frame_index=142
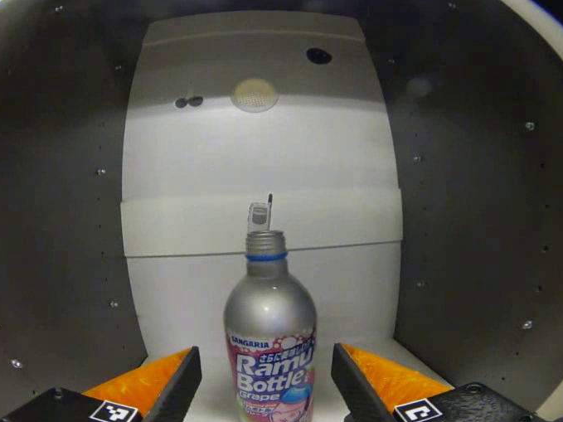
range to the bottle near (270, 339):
0.124 m
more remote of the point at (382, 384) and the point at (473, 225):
The point at (473, 225)
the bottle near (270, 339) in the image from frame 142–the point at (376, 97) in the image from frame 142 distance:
0.351 m
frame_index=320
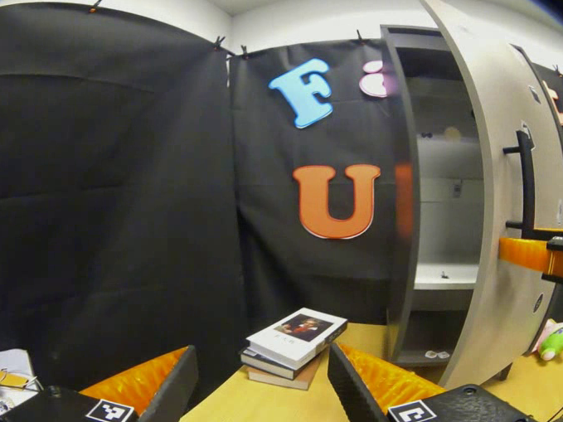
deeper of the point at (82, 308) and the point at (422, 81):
The point at (422, 81)
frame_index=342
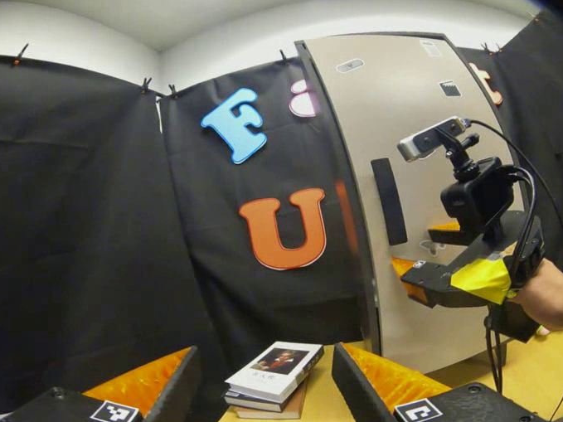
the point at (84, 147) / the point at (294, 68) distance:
0.883 m
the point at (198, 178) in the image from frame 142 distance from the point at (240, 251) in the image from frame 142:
0.103 m
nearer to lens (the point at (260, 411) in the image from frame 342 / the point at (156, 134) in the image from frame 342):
The point at (260, 411) in the image from frame 342
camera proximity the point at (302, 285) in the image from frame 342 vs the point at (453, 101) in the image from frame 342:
The point at (453, 101) in the image from frame 342
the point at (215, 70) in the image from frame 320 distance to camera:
0.906 m
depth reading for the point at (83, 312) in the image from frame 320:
0.534 m
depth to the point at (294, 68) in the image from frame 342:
0.987 m
